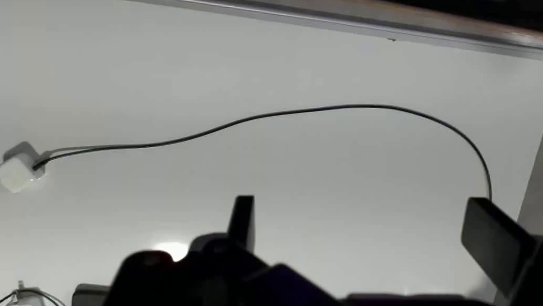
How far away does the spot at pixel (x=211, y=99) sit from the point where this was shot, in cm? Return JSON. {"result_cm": 58.9}
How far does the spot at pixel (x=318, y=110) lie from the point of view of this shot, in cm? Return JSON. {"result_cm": 60.2}
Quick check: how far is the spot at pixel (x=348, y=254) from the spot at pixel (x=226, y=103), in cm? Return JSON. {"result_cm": 33.2}
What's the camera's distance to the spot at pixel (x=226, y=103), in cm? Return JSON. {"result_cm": 59.2}
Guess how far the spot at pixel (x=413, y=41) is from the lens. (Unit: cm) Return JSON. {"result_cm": 58.5}
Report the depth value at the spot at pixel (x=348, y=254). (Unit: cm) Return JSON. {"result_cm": 66.3}
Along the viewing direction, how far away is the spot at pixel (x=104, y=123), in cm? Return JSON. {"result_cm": 59.0}
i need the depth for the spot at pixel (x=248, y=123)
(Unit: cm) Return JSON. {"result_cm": 60.1}
